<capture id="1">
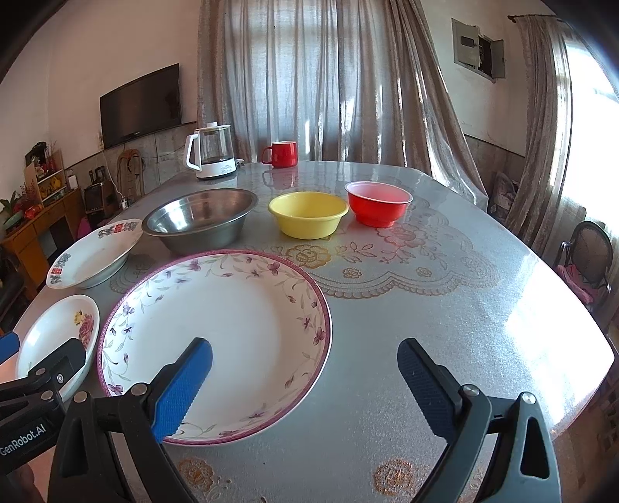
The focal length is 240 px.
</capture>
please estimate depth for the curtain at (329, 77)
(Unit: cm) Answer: 137.6 cm
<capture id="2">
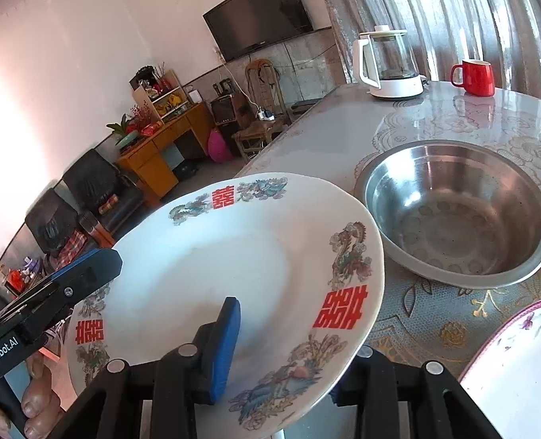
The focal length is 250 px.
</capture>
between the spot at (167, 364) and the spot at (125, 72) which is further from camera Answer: The spot at (125, 72)
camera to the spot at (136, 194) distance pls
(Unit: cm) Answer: 219.3 cm
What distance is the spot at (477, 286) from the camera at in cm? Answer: 9.4 cm
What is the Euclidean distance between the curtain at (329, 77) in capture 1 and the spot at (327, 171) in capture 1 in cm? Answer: 136.3 cm
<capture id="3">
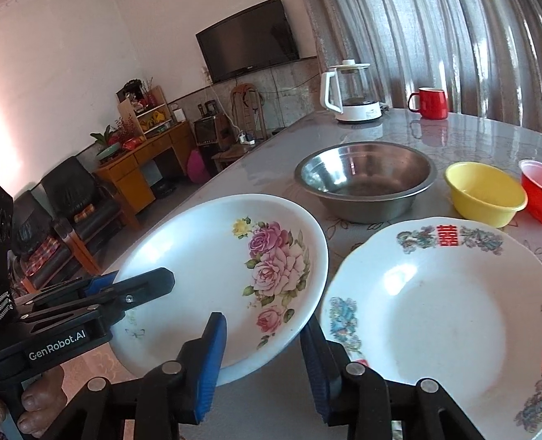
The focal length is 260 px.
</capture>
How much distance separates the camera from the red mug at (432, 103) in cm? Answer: 54.9 cm
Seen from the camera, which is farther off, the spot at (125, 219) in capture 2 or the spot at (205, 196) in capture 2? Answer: The spot at (125, 219) in capture 2
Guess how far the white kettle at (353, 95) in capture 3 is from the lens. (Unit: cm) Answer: 60.3 cm
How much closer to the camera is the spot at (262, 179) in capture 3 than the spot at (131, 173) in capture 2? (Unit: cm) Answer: 176.7 cm
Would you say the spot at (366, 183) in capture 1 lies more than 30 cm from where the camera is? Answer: Yes
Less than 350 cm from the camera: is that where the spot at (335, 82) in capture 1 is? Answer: Yes
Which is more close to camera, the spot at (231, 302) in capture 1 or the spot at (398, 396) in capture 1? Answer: The spot at (398, 396) in capture 1
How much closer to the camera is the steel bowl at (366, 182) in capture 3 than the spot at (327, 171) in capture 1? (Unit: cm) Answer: 35.2 cm
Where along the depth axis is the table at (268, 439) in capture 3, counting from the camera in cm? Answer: 12.0 cm
